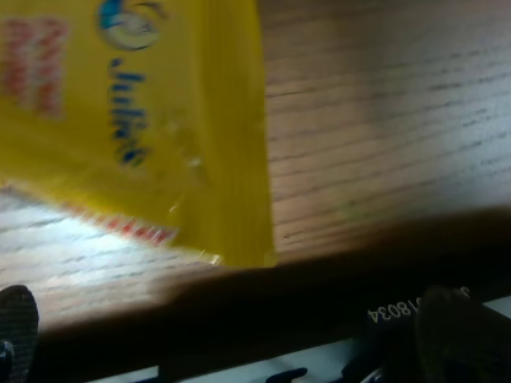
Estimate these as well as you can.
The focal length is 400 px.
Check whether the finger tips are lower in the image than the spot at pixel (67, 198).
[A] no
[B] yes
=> [B] yes
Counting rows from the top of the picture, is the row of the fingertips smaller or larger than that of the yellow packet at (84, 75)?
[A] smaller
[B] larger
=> [B] larger
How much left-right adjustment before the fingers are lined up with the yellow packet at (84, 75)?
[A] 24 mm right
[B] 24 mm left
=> [B] 24 mm left
